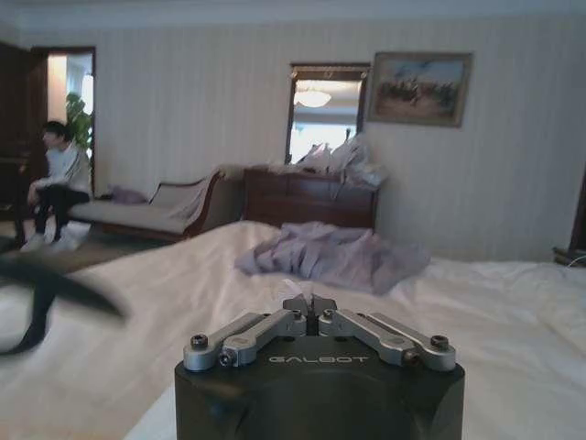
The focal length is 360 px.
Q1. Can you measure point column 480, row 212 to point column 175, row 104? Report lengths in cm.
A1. Roughly 321.6 cm

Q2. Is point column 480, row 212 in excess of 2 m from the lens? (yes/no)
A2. Yes

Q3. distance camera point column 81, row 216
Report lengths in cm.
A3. Roughly 344.9 cm

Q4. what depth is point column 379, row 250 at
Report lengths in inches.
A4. Roughly 42.4 in

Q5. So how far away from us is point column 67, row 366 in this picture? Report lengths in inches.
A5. Roughly 18.2 in

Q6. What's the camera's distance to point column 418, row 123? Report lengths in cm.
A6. Roughly 318.1 cm

